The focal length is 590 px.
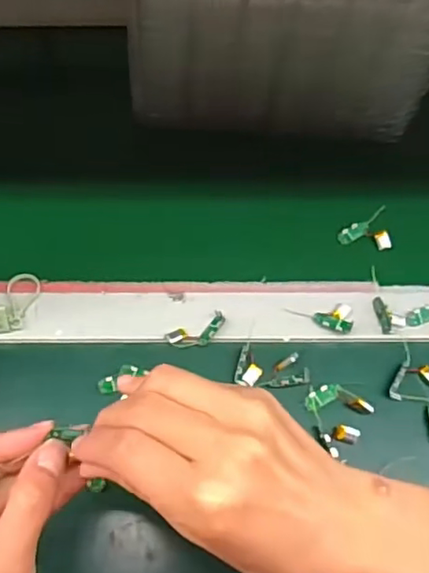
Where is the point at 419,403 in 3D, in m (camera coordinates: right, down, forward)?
(0.143, 0.081, 0.436)

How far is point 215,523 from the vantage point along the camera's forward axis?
0.212 m

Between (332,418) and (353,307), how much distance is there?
0.089m

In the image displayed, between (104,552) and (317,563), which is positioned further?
(104,552)

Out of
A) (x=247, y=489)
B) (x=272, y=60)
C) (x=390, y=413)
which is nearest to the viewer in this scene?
(x=247, y=489)

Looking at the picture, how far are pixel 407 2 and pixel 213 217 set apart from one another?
0.673 meters

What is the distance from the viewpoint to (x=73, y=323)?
1.469 feet

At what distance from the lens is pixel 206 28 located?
1.460 feet

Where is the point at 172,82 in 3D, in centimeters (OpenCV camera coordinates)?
(-3.7, -17.8, 50.6)

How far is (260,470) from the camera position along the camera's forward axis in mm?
221

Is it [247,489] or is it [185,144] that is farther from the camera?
[185,144]

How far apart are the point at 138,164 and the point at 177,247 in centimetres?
16.2

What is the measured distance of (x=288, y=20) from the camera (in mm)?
432

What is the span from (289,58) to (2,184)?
582 mm

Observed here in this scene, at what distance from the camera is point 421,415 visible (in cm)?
43.3

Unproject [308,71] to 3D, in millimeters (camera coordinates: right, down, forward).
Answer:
(76, -176, 484)

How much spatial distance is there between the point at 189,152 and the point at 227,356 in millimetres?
674

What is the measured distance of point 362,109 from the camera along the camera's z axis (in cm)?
52.2

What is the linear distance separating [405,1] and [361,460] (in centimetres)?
32.0

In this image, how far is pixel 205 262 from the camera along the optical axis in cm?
107.5

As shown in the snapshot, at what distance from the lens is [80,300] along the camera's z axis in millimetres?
456

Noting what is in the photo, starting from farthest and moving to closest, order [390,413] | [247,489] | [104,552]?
[390,413], [104,552], [247,489]

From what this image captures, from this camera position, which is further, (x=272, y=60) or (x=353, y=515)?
(x=272, y=60)
